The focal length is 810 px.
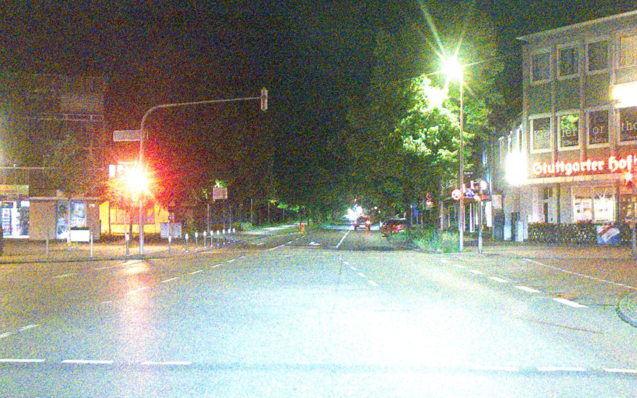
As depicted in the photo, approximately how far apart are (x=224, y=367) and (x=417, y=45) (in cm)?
3589

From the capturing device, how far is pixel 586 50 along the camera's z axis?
3805 cm

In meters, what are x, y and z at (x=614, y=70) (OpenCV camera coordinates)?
(13.64, -5.64, 36.73)

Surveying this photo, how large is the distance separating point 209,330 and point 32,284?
10.2m

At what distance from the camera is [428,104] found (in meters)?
38.4

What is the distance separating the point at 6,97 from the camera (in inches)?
2036

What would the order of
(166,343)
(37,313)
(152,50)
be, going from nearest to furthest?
1. (166,343)
2. (37,313)
3. (152,50)

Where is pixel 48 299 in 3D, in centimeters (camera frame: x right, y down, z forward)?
(-501, 179, 1512)

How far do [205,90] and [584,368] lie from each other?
5290 cm

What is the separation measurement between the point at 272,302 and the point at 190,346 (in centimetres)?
480

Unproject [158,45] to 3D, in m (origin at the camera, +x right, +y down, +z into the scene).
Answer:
(-11.89, -10.89, 60.47)

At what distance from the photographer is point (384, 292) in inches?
654

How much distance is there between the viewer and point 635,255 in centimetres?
2992

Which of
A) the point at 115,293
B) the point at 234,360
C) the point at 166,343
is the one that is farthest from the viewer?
the point at 115,293

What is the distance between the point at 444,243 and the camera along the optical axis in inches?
1441

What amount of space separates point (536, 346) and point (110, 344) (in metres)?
5.12

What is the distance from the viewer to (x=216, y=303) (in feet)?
46.7

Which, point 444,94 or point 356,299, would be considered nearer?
point 356,299

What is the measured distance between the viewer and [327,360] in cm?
862

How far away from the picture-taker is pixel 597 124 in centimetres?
4347

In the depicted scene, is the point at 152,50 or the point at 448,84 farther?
the point at 152,50

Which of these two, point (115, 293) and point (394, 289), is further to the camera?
point (394, 289)

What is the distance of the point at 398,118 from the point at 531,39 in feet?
25.6
